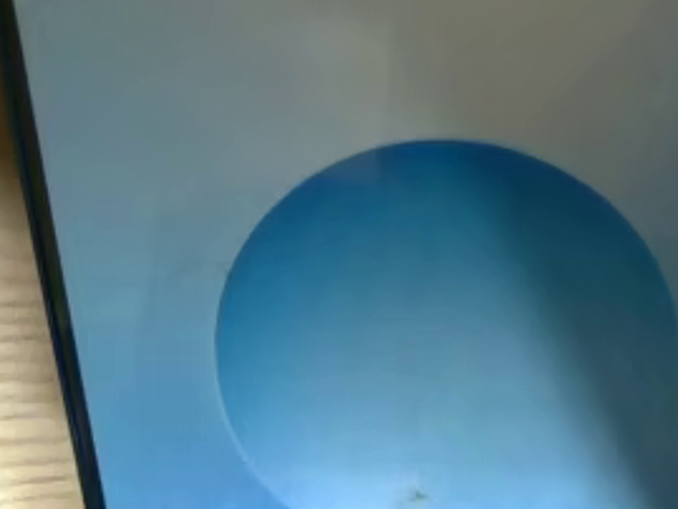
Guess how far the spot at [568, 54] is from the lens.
0.065 m

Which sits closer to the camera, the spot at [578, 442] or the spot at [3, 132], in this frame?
The spot at [578, 442]

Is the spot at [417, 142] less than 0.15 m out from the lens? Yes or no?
Yes

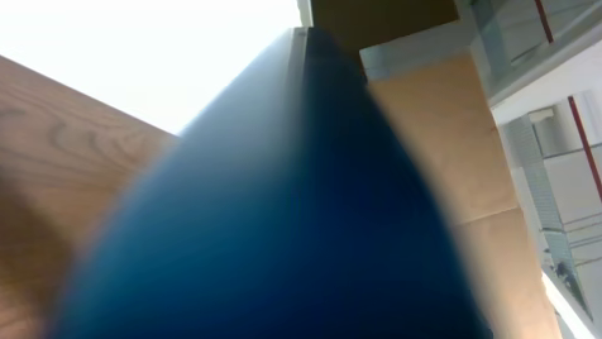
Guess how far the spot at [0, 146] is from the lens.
0.451 m

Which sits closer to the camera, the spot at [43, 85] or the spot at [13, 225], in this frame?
The spot at [13, 225]

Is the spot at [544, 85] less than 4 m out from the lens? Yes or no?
Yes

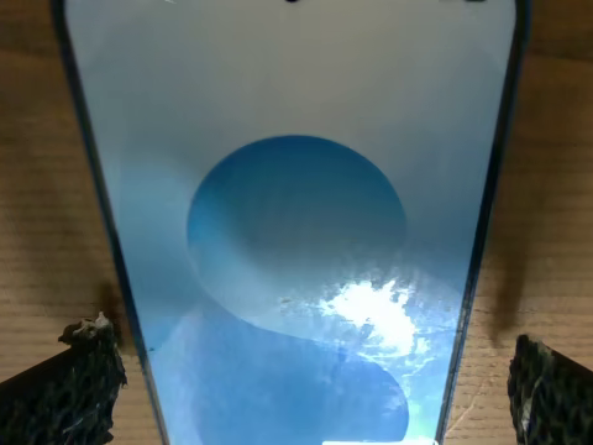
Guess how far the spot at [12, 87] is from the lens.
0.079 m

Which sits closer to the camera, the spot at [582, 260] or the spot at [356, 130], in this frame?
The spot at [356, 130]

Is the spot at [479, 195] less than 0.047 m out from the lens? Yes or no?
No

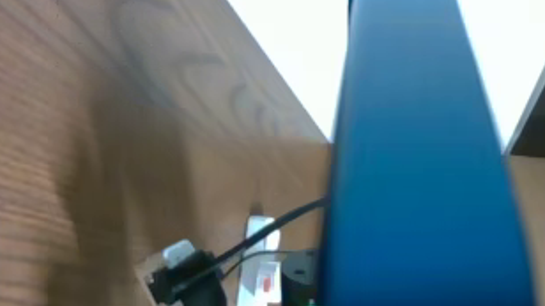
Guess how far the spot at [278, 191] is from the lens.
0.883 m

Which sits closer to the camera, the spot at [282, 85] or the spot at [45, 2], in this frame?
The spot at [45, 2]

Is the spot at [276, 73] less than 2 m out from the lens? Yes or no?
Yes

